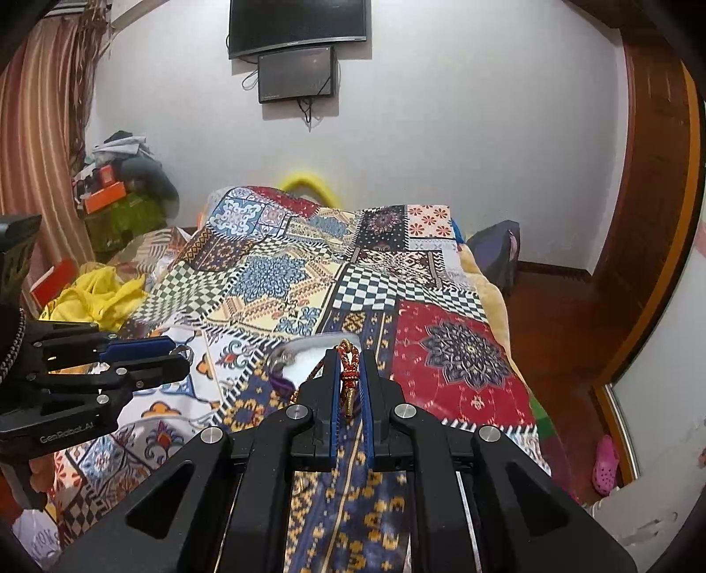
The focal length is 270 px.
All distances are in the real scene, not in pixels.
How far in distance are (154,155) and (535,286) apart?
2694mm

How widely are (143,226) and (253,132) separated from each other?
0.913 meters

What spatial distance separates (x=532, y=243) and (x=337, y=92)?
148.9cm

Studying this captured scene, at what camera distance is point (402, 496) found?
0.509 feet

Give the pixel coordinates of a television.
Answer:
(298, 26)

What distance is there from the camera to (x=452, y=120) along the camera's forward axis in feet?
3.703

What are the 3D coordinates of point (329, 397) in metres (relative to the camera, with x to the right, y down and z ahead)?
(-0.005, 0.036, 0.087)

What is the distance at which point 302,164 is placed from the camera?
54.14 inches

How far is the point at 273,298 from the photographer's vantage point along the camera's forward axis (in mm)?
388

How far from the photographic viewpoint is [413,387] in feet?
0.823

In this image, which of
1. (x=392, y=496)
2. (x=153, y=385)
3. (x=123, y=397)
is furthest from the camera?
(x=392, y=496)

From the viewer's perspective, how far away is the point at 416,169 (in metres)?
1.319

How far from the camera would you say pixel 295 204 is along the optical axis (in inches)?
32.19

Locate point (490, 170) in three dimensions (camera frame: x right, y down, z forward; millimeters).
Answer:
(808, -670, 1248)

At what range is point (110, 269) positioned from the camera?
1.934ft

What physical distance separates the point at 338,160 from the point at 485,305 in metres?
1.180

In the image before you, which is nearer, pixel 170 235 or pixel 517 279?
pixel 170 235

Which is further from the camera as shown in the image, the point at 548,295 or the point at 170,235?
the point at 548,295
